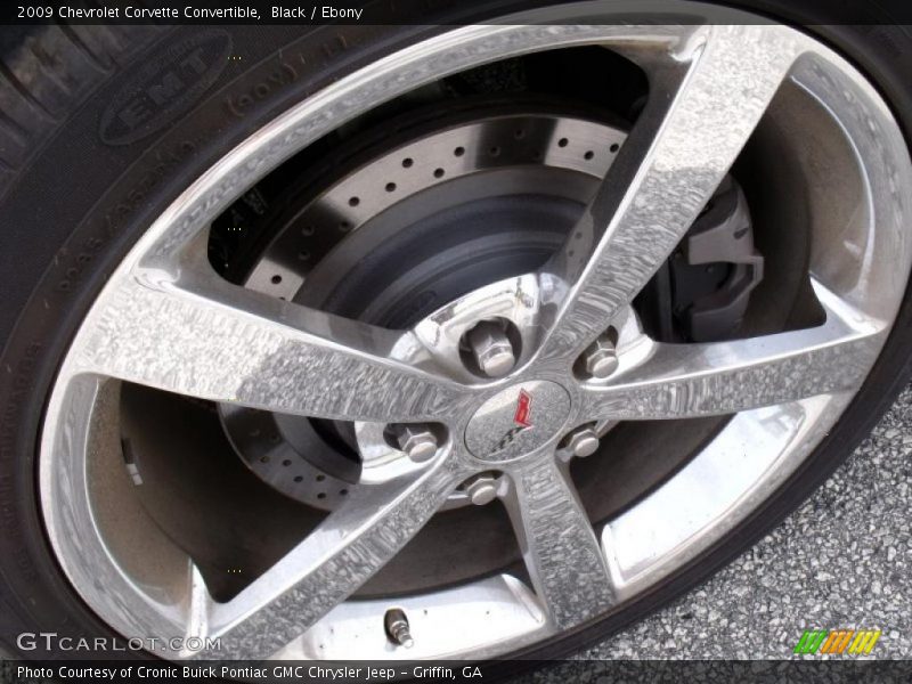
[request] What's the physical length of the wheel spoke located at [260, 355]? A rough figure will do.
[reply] 20 centimeters
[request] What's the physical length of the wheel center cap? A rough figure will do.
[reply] 6 centimeters
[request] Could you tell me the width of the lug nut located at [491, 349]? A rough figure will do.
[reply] 2 centimeters
